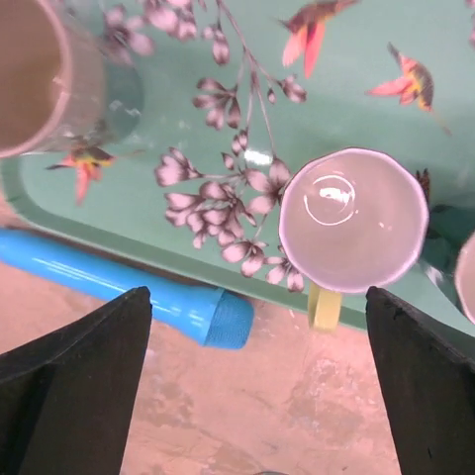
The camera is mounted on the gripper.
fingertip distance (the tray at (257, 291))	219 millimetres
